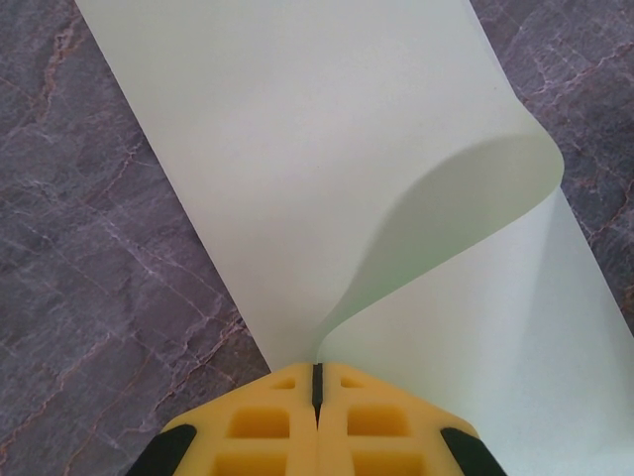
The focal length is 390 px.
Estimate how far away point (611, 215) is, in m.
0.112
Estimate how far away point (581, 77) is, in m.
0.111
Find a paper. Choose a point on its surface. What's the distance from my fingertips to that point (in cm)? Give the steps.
Where the fingertips would meet: at (317, 383), depth ~ 9.4 cm
Paper: at (362, 173), depth ~ 10.3 cm
Ahead = object depth - fingertip depth = 10.3 - 9.4 = 0.9 cm
Right of the fingertips ~ 1.2 cm
Down from the fingertips ~ -5.2 cm
Distance = sqrt(ahead**2 + right**2 + down**2) = sqrt(0.9**2 + 1.2**2 + (-5.2)**2) = 5.4 cm
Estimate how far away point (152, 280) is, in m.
0.097
